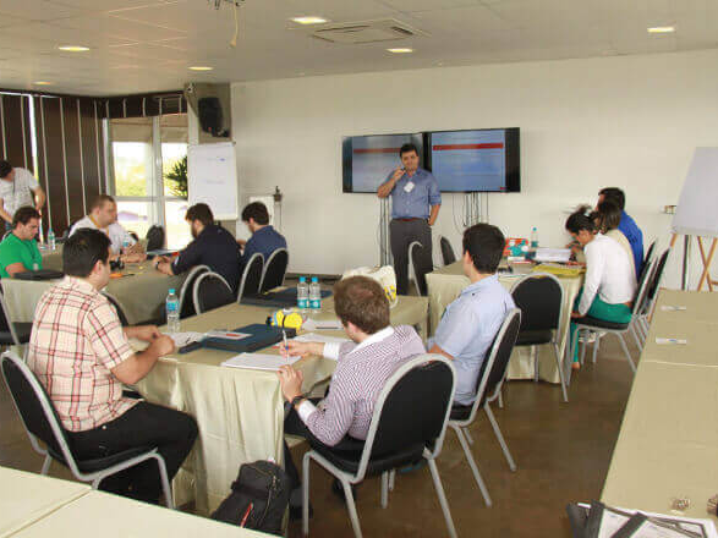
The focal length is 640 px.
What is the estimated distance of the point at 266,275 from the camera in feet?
15.9

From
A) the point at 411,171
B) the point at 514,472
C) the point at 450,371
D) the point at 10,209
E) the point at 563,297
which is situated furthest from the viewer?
the point at 10,209

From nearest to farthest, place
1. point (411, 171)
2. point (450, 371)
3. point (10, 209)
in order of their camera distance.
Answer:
1. point (450, 371)
2. point (411, 171)
3. point (10, 209)

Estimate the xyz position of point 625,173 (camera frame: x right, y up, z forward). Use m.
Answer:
(2.97, 1.07, 7.15)

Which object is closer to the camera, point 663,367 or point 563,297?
point 663,367

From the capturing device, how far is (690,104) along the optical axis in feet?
22.3

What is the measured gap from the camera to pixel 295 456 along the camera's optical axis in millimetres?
3277

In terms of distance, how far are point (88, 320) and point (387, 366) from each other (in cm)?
107

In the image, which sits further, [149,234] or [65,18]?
[149,234]

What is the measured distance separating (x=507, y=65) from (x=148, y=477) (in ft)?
21.4

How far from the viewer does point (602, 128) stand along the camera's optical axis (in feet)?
23.6

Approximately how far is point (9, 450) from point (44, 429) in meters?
1.51

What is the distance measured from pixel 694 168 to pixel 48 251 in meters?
6.06

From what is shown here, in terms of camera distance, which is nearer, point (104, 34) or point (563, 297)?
point (563, 297)

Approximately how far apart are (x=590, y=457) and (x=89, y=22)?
4.85 metres

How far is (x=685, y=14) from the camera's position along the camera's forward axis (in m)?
5.05

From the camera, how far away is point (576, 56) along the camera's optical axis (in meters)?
7.10

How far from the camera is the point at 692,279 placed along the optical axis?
6.97 m

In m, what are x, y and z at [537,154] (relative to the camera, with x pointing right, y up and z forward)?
(2.10, 1.35, 7.52)

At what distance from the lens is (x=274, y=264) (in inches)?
194

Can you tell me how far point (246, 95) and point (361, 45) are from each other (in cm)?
323

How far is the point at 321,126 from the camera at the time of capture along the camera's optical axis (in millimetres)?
8702

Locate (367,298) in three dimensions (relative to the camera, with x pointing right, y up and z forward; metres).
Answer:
(0.03, -0.10, 2.20)
